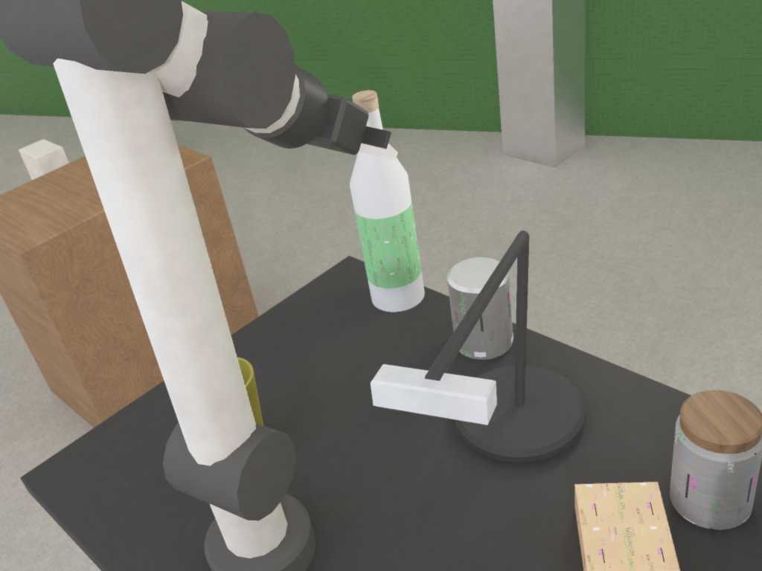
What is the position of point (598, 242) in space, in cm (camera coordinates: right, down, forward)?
(71.6, -14.1, 258.6)

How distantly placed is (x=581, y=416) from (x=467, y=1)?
2.591 m

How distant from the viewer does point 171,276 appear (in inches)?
22.60

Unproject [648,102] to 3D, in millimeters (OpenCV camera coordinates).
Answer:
(1042, -715, 3062)

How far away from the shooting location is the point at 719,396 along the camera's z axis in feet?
2.342

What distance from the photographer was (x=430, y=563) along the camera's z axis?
752 millimetres

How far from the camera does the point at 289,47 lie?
57.9 cm

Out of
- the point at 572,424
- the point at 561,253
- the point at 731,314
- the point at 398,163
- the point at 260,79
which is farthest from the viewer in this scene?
the point at 561,253

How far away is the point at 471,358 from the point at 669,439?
25.6cm

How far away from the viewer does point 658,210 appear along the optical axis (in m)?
2.695

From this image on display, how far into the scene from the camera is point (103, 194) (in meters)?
0.547

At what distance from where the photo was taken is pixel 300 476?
867 mm

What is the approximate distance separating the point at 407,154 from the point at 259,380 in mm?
2445

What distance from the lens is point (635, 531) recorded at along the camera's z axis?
2.318 feet

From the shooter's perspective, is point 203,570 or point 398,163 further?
point 398,163

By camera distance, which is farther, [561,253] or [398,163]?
[561,253]

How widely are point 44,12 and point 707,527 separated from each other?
688mm
